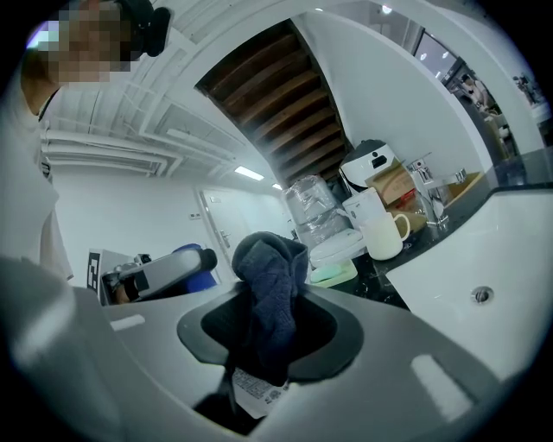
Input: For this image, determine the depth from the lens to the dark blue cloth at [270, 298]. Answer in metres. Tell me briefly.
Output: Somewhere near 0.084 m.
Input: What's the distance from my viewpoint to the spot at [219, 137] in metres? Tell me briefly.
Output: About 1.947 m from the camera.
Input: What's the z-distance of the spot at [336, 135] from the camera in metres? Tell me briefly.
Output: About 1.785 m from the camera.
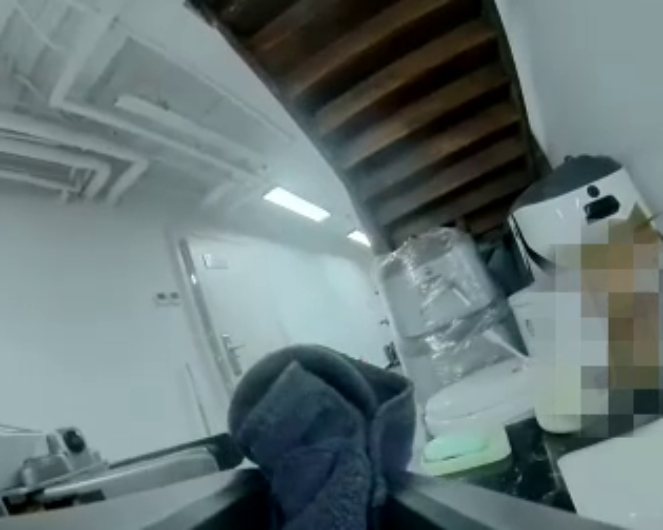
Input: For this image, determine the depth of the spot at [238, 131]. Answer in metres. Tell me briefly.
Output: Somewhere near 2.399 m.
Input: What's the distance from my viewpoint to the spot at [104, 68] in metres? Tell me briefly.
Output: About 1.278 m from the camera.
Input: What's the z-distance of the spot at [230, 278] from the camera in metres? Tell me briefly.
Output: About 2.679 m from the camera.
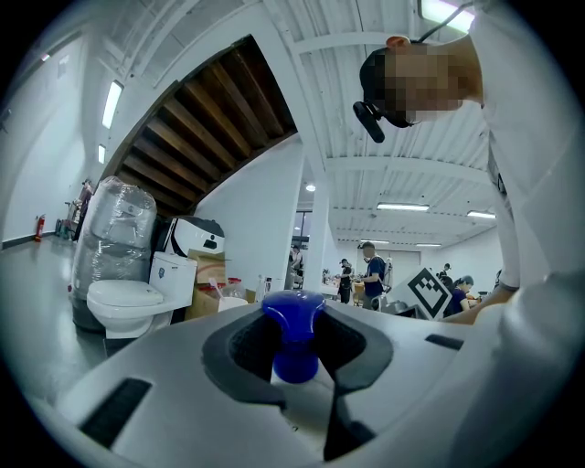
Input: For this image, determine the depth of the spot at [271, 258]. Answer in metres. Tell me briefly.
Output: Somewhere near 1.326 m.
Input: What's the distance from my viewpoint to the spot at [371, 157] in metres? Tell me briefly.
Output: About 1.878 m from the camera.
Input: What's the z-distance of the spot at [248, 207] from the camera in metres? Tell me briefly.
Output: About 1.619 m from the camera.
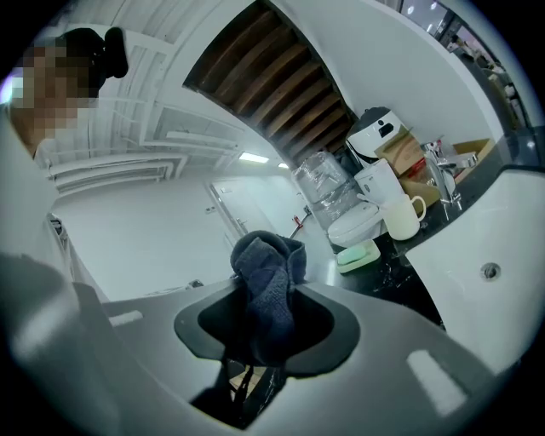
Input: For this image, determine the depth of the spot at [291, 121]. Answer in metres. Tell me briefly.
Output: Somewhere near 1.671 m.
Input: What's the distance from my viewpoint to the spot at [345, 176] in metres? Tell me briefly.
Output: About 1.148 m from the camera.
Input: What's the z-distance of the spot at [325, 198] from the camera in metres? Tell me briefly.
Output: About 1.274 m from the camera.
